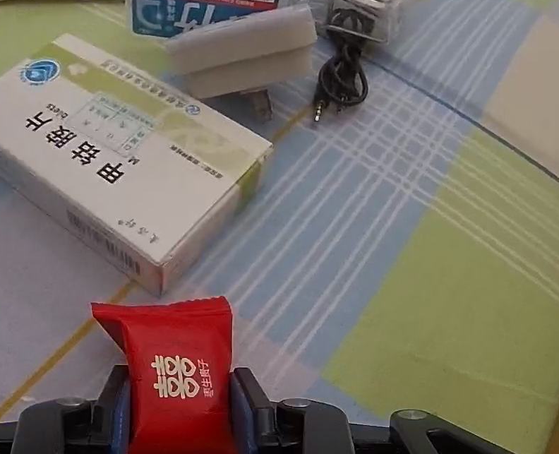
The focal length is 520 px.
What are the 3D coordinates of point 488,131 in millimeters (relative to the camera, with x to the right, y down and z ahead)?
(113, -51, 267)

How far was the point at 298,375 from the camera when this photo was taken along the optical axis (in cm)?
17.9

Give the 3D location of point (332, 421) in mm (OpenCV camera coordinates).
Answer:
(10, 33, 88)

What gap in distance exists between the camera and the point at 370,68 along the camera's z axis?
277 millimetres

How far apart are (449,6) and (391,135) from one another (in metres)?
0.147

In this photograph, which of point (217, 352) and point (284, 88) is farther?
point (284, 88)

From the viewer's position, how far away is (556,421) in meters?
0.184

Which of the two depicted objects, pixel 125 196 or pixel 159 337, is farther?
pixel 125 196

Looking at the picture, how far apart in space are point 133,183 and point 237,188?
36 millimetres

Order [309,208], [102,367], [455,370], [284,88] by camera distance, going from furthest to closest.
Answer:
[284,88] → [309,208] → [455,370] → [102,367]

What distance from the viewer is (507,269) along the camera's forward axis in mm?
221

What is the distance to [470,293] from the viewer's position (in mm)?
210

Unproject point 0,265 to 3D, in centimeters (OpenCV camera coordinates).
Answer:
(-10.4, 1.4, 17.9)

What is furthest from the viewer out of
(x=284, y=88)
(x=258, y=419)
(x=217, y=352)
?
(x=284, y=88)

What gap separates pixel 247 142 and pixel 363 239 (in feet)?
0.203

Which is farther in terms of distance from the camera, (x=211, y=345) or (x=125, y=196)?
(x=125, y=196)

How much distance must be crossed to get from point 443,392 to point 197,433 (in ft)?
0.369

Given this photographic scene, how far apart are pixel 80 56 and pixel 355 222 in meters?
0.136

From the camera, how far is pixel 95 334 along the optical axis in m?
0.173

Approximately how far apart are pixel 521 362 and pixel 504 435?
32 millimetres

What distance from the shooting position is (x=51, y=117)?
0.622 ft

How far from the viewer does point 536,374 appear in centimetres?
19.5

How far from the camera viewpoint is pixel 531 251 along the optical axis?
229 millimetres
